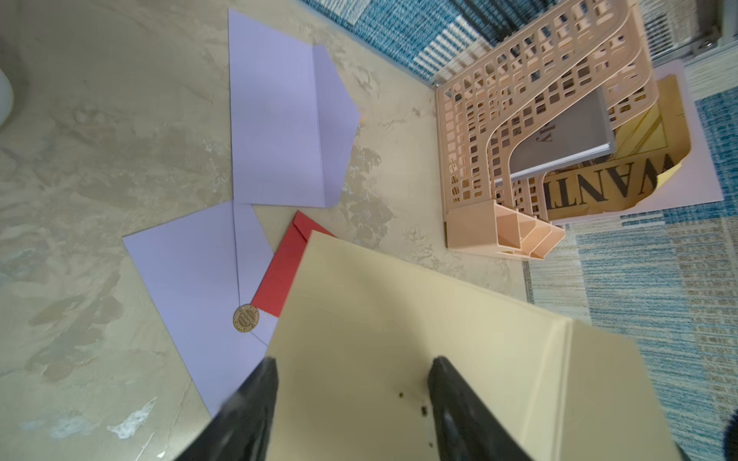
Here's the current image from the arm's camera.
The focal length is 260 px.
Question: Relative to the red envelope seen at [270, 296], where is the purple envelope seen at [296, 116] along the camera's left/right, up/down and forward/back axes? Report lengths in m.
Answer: right 0.015, up 0.198, forward 0.053

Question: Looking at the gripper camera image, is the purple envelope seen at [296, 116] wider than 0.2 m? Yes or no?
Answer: No.

